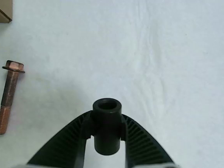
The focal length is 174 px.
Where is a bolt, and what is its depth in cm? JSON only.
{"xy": [9, 96], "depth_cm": 17.6}
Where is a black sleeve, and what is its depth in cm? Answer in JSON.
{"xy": [107, 125], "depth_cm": 12.2}
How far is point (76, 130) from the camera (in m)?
0.112
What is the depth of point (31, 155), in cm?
18.0
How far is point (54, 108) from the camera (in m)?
0.182
